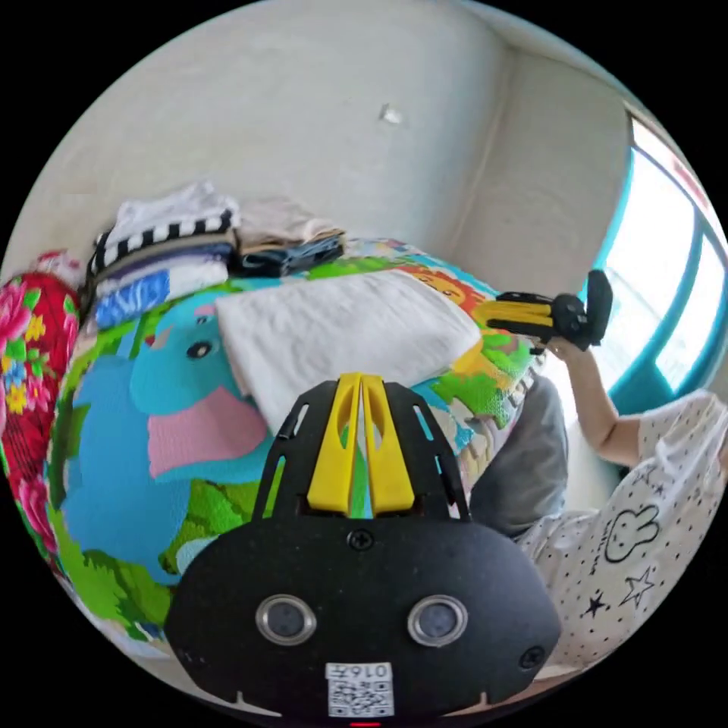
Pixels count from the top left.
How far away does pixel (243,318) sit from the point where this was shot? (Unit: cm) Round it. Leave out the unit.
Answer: 36
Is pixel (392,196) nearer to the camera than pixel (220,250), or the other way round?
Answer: pixel (220,250)
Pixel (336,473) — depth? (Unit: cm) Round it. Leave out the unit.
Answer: 7
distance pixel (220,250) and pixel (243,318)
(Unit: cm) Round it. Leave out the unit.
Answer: 43
